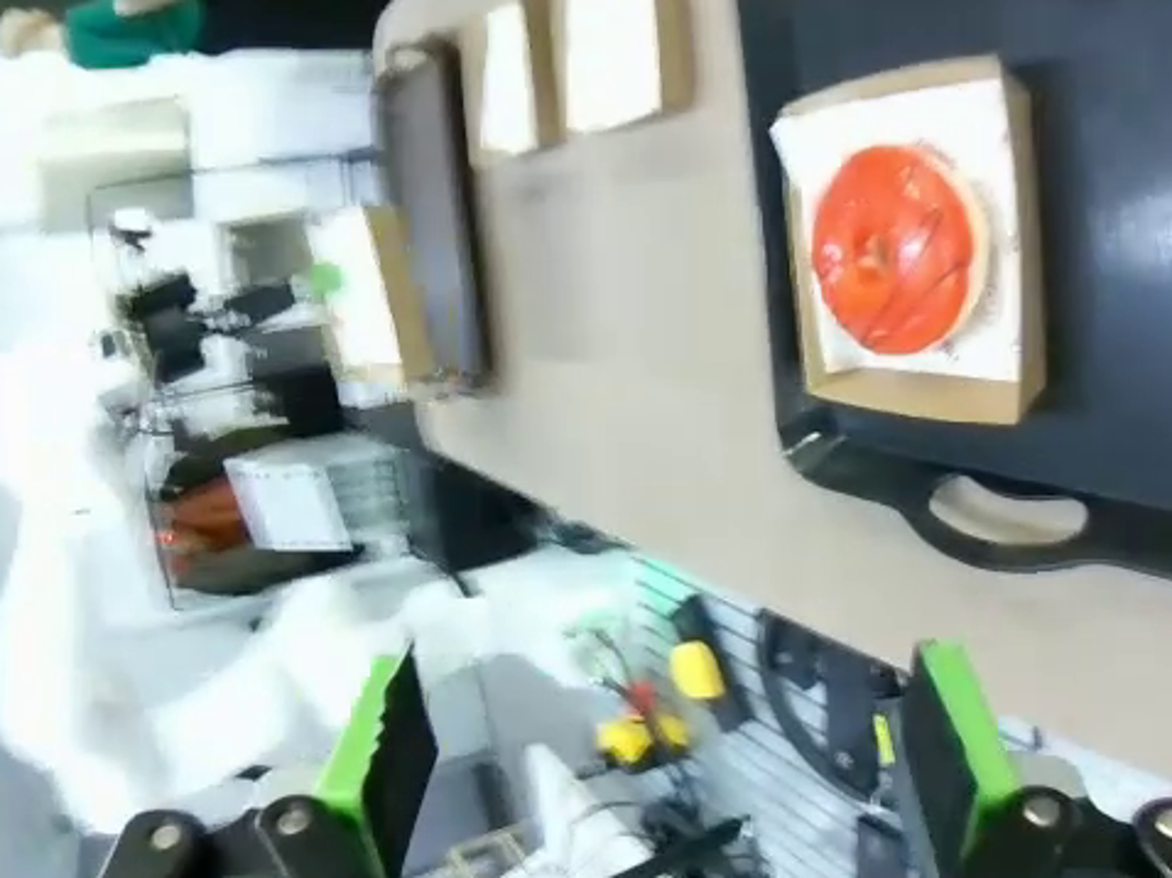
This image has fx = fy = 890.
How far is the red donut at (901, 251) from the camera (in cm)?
39.6
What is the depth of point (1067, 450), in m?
0.35
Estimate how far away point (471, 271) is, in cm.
88.7
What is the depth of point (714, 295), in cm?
56.5
